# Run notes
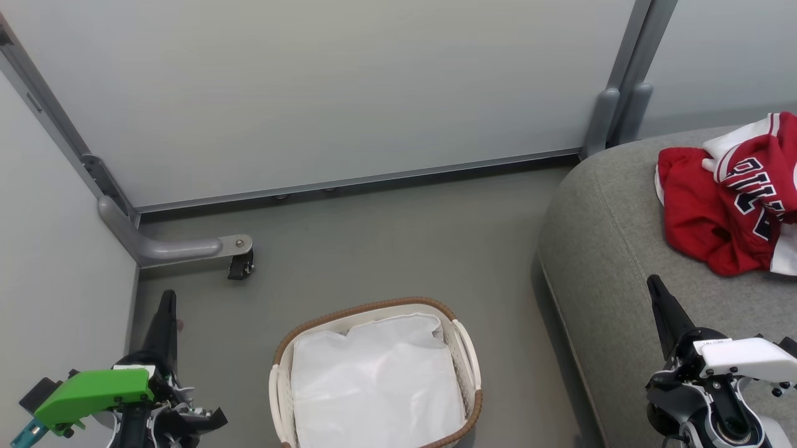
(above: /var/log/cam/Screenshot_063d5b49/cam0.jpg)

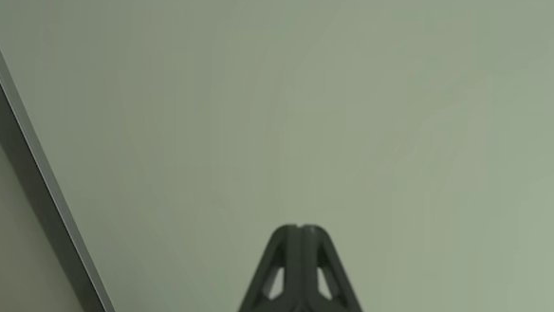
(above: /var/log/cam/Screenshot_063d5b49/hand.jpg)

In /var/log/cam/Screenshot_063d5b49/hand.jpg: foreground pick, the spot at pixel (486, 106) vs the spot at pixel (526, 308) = the spot at pixel (486, 106)
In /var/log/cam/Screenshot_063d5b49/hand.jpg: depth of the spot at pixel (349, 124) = 59.5 cm
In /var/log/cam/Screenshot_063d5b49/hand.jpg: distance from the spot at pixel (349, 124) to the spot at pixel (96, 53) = 32.4 cm
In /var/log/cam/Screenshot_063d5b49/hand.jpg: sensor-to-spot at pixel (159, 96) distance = 60.7 cm
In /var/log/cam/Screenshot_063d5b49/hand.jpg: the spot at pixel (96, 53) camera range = 58.8 cm
